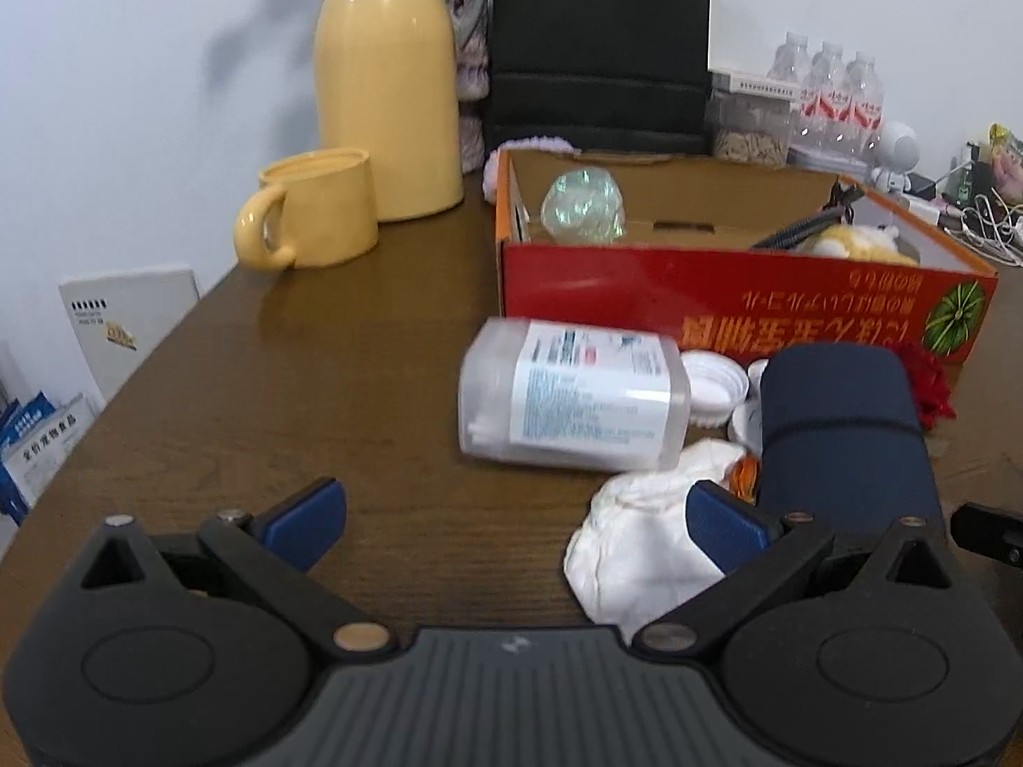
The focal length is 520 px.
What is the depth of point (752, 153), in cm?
55.5
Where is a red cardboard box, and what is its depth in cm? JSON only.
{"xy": [741, 302], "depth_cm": 23.7}
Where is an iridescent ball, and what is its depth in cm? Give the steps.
Pixel: (579, 203)
Endpoints: (541, 205), (623, 205)
Apparent size = 623 - 541 = 82 px
Real size ~ 5.9 cm
Distance = focal length * real size / apparent size = 520 * 5.9 / 82 = 37.4 cm
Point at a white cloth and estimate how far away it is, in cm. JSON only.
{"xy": [649, 542], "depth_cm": 16.0}
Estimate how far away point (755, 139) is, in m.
0.55
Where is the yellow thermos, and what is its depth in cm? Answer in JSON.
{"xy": [386, 85], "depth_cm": 39.6}
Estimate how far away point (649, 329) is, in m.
0.25
